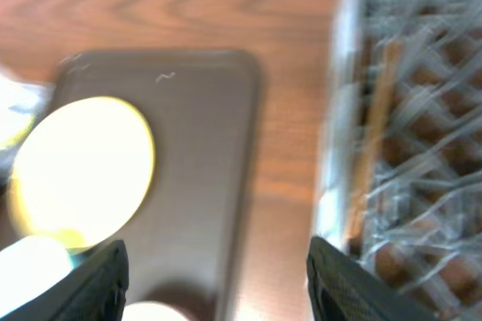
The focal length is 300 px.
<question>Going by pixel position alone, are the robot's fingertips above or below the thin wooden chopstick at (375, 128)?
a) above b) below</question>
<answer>b)</answer>
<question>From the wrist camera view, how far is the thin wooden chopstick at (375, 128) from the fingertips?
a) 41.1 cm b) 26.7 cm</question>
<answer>b)</answer>
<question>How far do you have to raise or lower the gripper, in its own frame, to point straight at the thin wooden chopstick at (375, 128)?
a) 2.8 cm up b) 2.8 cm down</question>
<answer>b)</answer>
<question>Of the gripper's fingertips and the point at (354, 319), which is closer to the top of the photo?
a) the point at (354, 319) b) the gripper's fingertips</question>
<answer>b)</answer>
